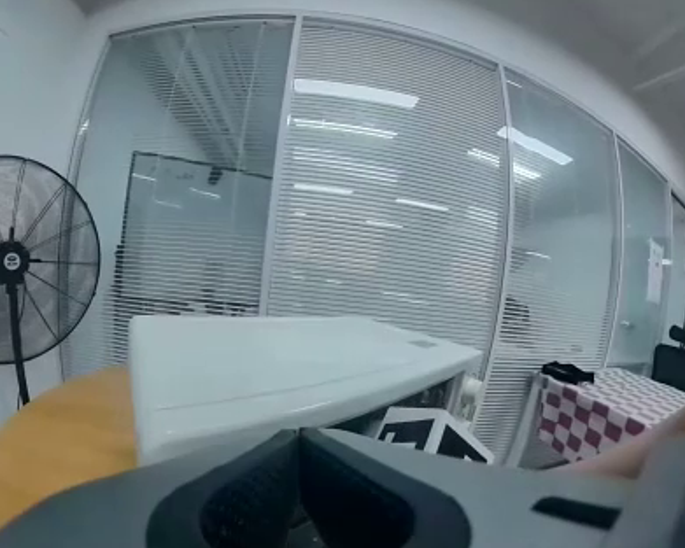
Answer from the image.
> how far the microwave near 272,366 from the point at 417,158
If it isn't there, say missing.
116 cm.
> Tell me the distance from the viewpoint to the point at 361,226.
109 cm.
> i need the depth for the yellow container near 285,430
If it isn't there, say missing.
missing
